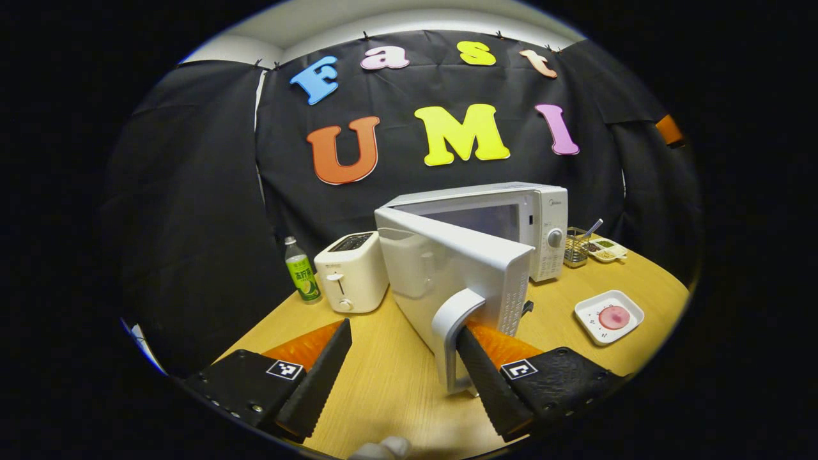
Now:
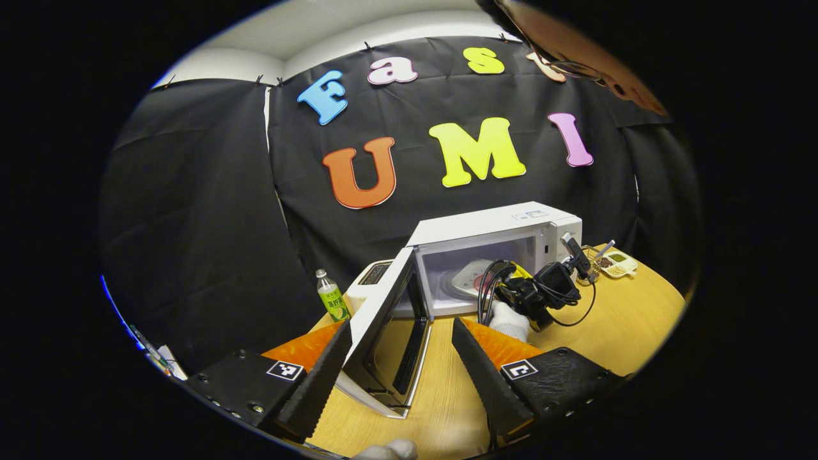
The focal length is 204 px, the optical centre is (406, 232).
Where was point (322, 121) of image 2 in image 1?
[311, 101]
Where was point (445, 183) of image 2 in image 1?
[427, 161]
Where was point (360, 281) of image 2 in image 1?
[331, 249]
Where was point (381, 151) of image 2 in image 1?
[365, 129]
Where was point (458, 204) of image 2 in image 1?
[439, 183]
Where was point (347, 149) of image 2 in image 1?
[332, 127]
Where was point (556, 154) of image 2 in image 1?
[541, 141]
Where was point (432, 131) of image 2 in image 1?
[417, 113]
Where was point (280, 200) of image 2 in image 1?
[260, 175]
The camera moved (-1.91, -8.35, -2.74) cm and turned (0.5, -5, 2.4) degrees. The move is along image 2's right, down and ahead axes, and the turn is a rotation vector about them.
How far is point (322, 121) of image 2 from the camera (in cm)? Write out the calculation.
Match in image 1: (311, 101)
Lens distortion: too large to triangulate
Depth ≈ 71.8 cm
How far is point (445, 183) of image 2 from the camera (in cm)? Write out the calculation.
Match in image 1: (427, 161)
Lens distortion: too large to triangulate
Depth ≈ 75.3 cm
